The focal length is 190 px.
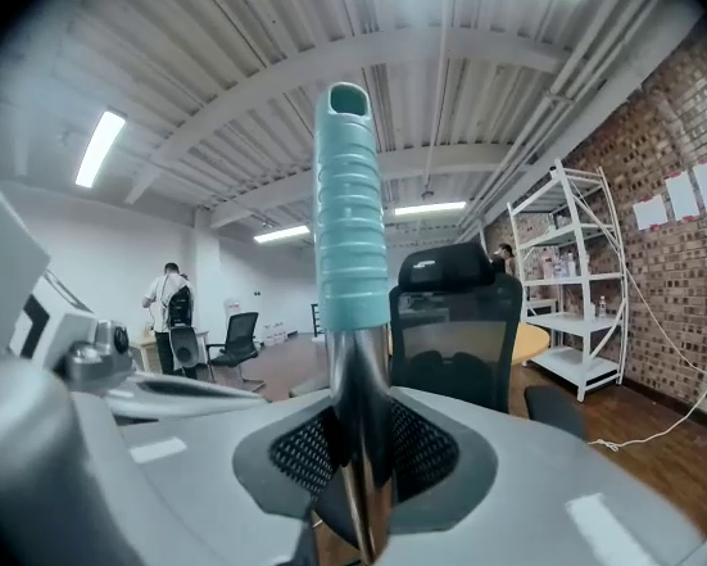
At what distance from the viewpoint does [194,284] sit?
3.055m

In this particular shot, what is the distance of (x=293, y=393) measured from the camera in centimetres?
46.0

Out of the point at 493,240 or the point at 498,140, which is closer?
the point at 498,140

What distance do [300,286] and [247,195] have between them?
379.1 cm

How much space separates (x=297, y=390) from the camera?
1.520 ft

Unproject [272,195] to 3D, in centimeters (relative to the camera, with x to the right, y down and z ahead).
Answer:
(-130.8, -140.3, 292.2)

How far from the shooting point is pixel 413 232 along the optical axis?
5.379 meters

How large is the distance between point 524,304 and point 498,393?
206.7cm

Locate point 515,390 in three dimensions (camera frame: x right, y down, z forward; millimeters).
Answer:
(1530, 1023, 1334)

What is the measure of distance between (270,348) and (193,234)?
10.072 feet

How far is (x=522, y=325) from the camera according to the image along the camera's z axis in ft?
3.155

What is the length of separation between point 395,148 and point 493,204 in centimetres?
245.6

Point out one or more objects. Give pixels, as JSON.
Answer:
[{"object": "mop", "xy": [350, 213]}, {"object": "person", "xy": [167, 293]}]

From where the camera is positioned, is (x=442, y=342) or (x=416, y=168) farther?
(x=416, y=168)

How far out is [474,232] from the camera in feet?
14.243

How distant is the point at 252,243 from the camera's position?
4777mm

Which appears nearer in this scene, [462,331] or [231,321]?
[462,331]

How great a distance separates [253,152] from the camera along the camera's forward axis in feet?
7.154
